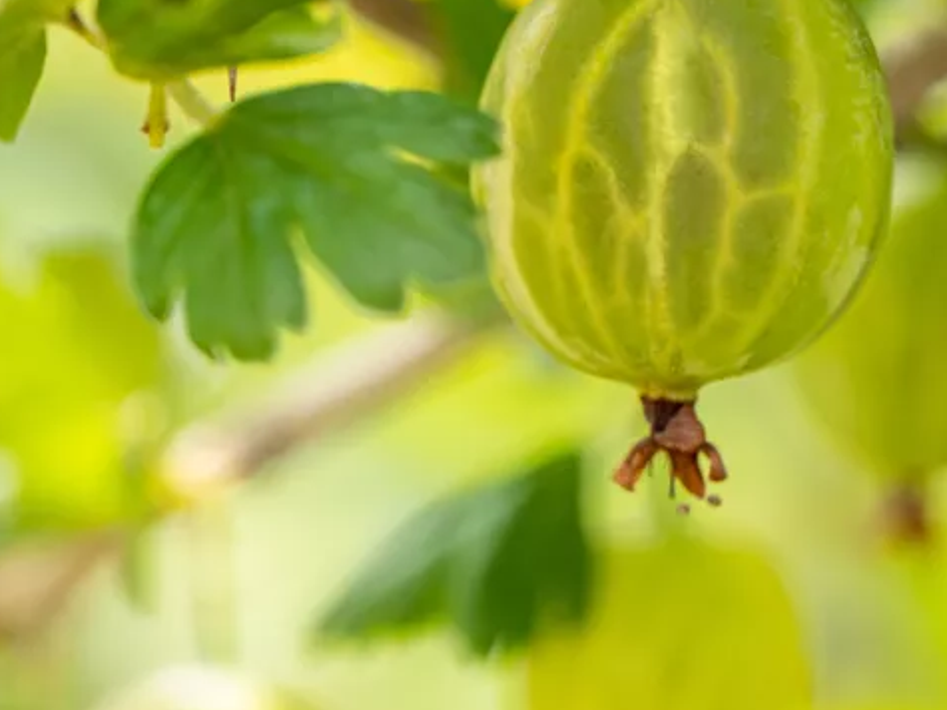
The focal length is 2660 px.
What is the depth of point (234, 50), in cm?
12.7
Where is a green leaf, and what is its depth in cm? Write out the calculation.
Position in the image: (312, 196)
Edge pixels: (136, 272), (495, 144)
Apparent size = √((495 − 136)² + (272 − 144)²) = 381 px
True size ≈ 1.9 cm
Distance from the camera = focal length × true size ÷ apparent size = 2660 × 1.9 ÷ 381 = 13.3 cm
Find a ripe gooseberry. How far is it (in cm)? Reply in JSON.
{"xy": [682, 168], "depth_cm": 12.7}
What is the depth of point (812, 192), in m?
0.128
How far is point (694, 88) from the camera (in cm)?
12.8
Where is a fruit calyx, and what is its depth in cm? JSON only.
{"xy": [674, 445], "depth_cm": 13.4}
